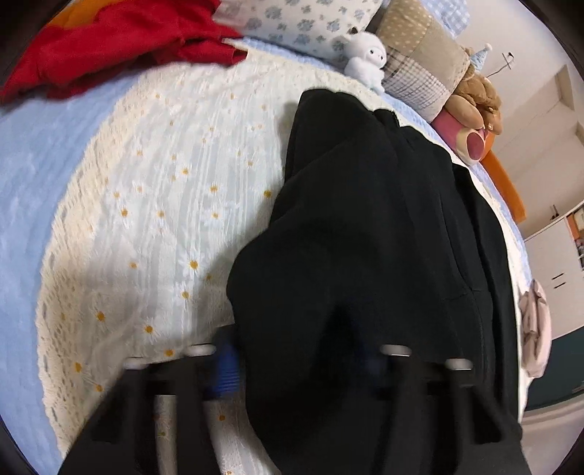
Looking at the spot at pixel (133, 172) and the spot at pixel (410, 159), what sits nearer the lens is the spot at pixel (133, 172).
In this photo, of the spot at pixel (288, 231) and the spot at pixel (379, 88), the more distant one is the spot at pixel (379, 88).
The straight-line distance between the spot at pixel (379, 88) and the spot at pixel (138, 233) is 59.0 cm.
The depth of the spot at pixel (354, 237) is 12.7 cm.
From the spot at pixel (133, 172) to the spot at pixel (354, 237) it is 15.3 cm.
